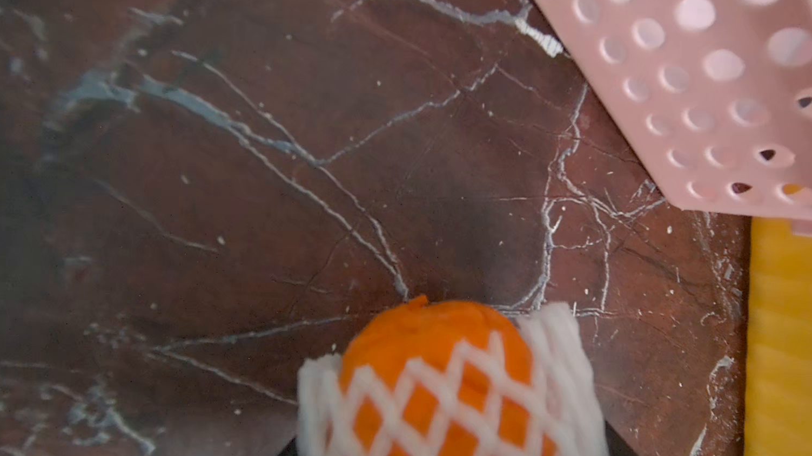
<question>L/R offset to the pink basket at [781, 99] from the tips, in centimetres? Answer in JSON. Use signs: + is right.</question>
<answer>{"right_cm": 7.8}</answer>
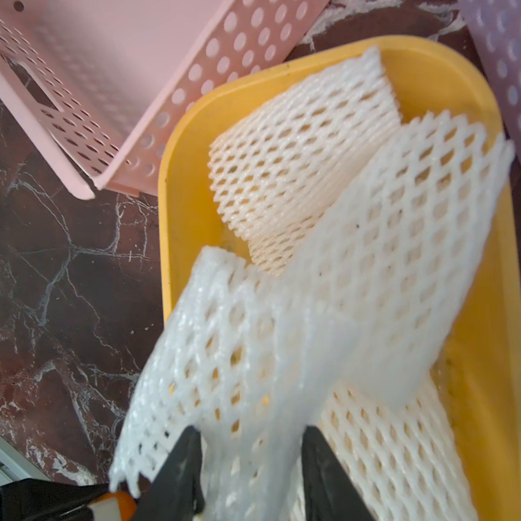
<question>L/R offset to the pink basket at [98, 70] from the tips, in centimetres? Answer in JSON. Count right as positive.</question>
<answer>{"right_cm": -13.9}</answer>
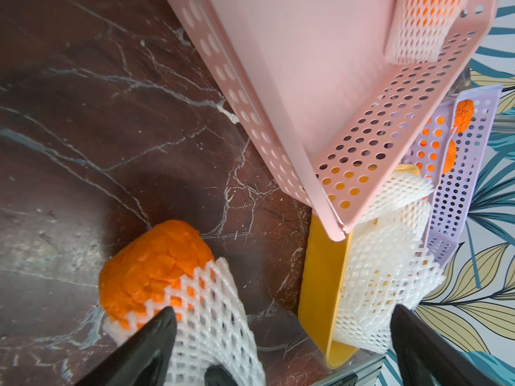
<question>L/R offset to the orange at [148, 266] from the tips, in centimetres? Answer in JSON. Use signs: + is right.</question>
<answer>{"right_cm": -7.3}</answer>
